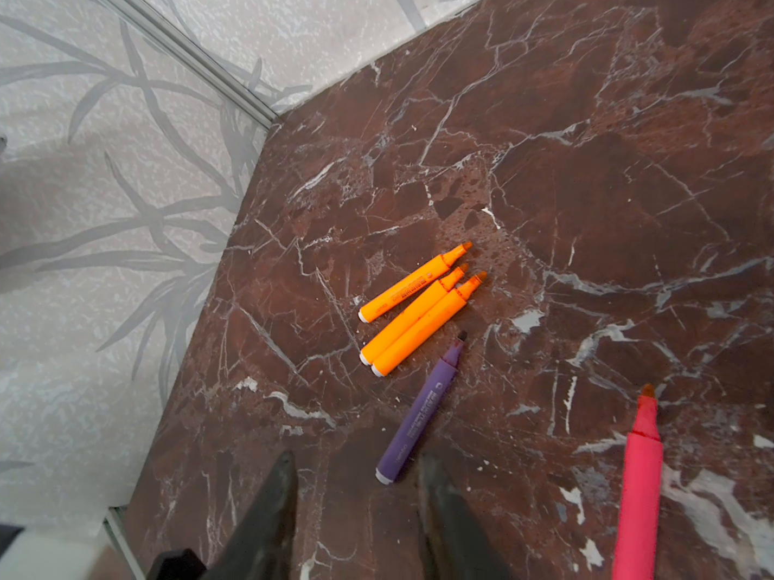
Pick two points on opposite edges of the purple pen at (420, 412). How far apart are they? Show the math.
Physical size ≈ 12.2 cm
Endpoints: (381, 482), (466, 334)
Apparent size = √((466 − 381)² + (482 − 334)²) = 171 px
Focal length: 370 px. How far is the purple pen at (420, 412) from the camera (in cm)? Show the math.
Distance from the camera = focal length × physical size ÷ apparent size = 370 × 12.2 ÷ 171 = 26.4 cm
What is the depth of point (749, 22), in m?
0.237
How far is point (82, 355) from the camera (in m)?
0.575
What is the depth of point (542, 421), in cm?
23.1
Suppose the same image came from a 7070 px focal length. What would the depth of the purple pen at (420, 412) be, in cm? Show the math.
Distance from the camera = focal length × physical size ÷ apparent size = 7070 × 12.2 ÷ 171 = 504.4 cm
